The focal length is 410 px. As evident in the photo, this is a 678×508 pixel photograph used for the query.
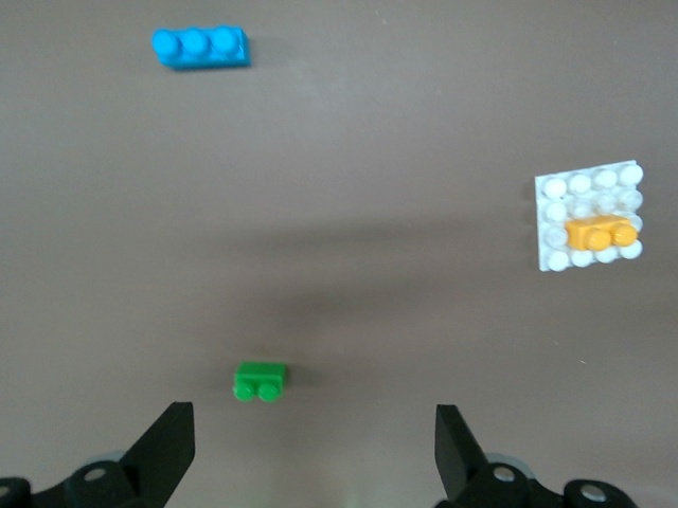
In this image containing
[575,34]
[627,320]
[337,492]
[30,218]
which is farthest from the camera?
[337,492]

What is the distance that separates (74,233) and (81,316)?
0.12m

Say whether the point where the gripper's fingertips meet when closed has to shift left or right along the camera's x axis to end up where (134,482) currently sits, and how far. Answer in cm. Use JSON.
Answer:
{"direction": "left", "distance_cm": 4.6}

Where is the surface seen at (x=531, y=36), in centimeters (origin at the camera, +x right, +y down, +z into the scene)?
(22.4, -26.3, 48.1)

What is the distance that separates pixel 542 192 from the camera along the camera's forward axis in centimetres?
52.4

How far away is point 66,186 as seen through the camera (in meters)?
0.52

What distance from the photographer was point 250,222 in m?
0.53

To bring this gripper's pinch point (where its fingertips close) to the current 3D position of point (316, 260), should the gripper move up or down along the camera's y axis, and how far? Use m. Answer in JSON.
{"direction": "up", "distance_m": 0.059}

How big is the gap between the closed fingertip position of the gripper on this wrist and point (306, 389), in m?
0.45

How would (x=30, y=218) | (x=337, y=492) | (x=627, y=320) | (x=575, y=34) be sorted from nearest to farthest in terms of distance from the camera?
(x=575, y=34) < (x=30, y=218) < (x=627, y=320) < (x=337, y=492)

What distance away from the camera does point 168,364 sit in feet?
1.92

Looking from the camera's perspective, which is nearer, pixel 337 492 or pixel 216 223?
pixel 216 223

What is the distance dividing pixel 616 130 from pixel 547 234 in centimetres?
15.2

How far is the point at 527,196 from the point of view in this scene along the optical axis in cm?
53.3

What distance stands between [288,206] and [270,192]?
29mm

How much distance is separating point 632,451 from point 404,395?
0.38 metres

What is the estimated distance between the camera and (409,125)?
1.659ft

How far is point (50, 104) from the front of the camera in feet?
1.62

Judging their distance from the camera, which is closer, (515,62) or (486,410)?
(515,62)

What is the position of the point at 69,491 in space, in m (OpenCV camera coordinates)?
(-0.065, 0.056, 0.097)

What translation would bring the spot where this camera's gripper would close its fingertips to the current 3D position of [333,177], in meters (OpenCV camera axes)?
(-0.001, -0.165, 0.356)

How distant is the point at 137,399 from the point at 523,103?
0.67m

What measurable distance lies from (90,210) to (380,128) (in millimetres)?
386

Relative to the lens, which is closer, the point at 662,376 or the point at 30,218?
the point at 30,218

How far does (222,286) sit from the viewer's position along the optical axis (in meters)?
0.55

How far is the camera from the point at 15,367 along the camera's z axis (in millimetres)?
583

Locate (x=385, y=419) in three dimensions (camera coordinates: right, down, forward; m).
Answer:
(0.064, 0.241, 0.613)
